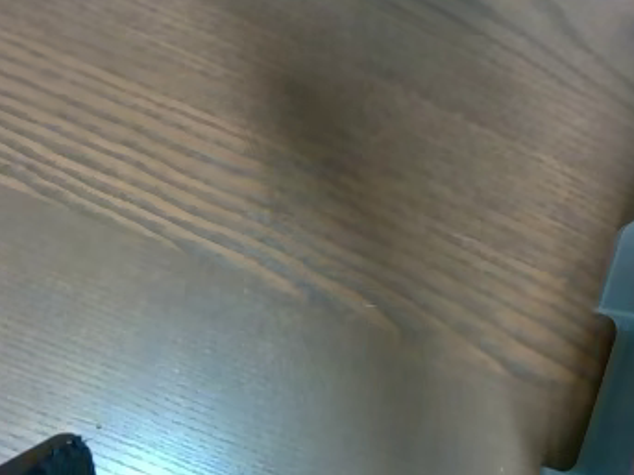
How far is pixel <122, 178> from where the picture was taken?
35.2 cm

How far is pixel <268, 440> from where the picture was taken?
34.5 cm

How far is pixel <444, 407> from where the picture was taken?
35.8 cm

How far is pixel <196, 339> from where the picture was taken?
34.7 cm

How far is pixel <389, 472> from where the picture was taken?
35.1 cm

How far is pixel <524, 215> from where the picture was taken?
37.7 cm

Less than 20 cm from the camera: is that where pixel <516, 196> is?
No

